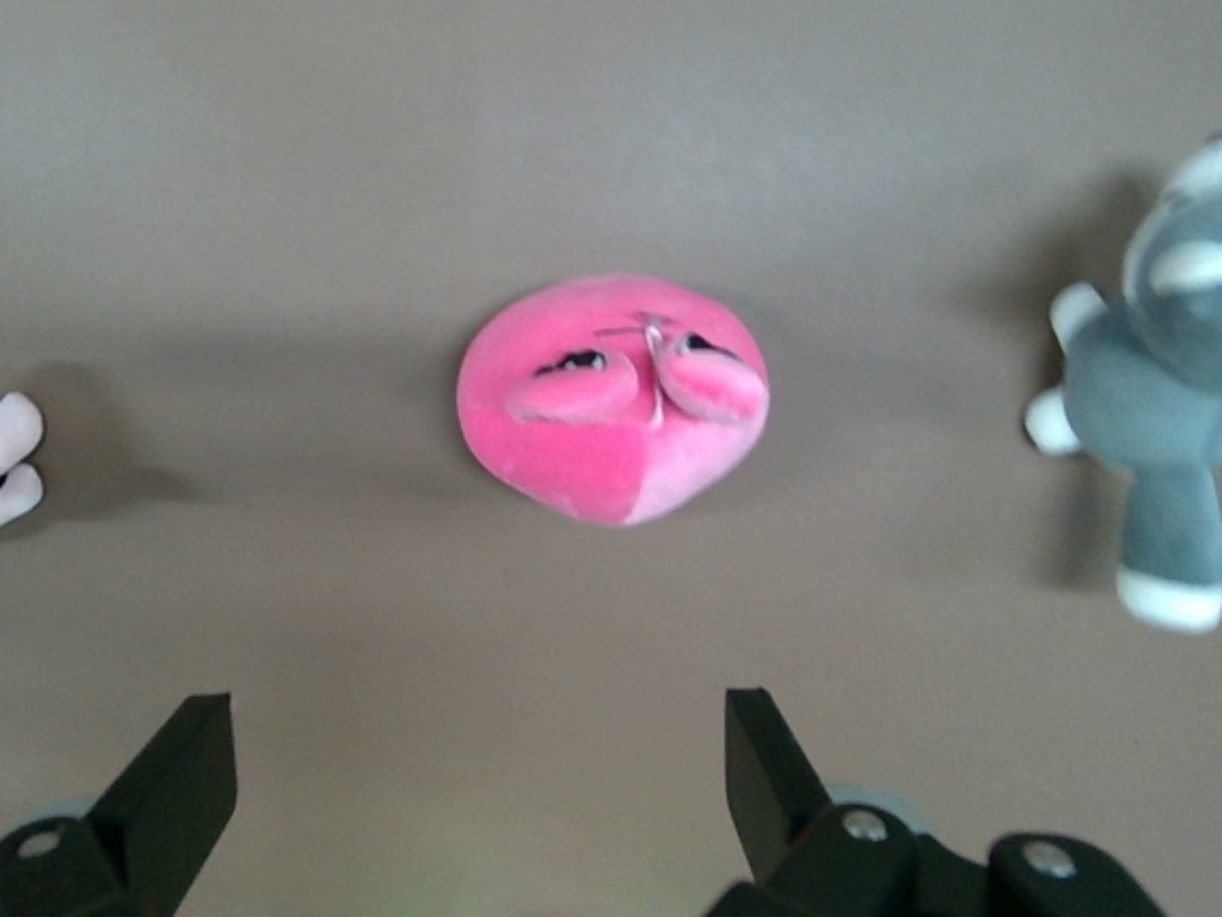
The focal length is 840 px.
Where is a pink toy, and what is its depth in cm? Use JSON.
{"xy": [613, 392], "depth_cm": 39.6}
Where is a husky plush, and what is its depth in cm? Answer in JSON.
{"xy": [1138, 403], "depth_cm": 48.9}
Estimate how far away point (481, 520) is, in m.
0.611
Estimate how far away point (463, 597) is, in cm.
62.3
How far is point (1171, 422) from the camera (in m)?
0.482
